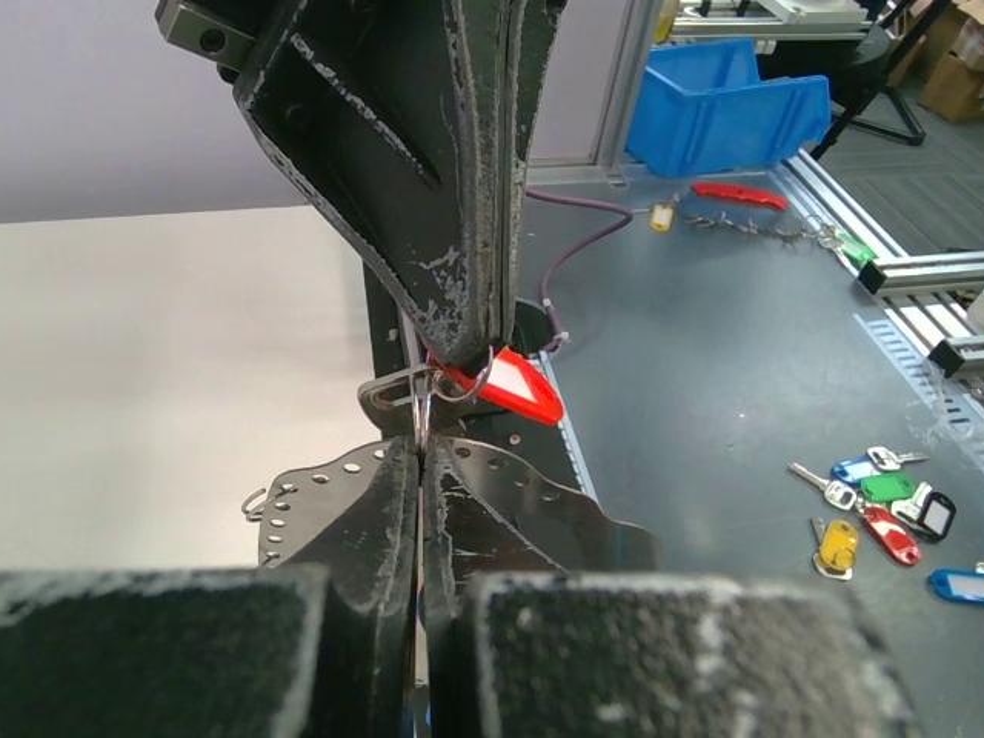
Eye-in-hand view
1. Width of the blue bin please. Use inches. Number only.
10
2. Out of the blue bin and the blue key seen at (x=970, y=588), which one is the farther away?
blue bin
